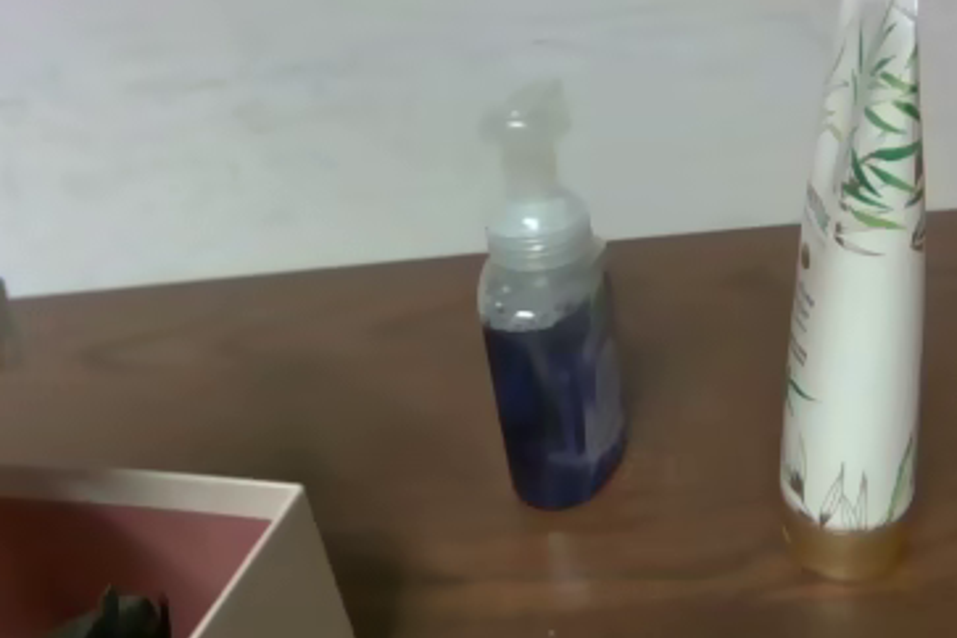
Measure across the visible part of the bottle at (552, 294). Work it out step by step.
Actual size ≈ 5.4 cm
Edges: (477, 304), (608, 287)
Apparent size = sqrt((608 - 477)^2 + (304 - 287)^2) = 132 px
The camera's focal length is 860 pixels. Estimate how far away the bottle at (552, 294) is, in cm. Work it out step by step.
Distance = focal length * actual size / apparent size = 860 * 5.4 / 132 = 35.2 cm
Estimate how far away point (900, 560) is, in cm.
32.7
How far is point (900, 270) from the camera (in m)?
0.256
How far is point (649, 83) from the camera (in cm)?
54.0
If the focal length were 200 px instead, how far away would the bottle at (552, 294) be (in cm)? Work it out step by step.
Distance = focal length * actual size / apparent size = 200 * 5.4 / 132 = 8.2 cm
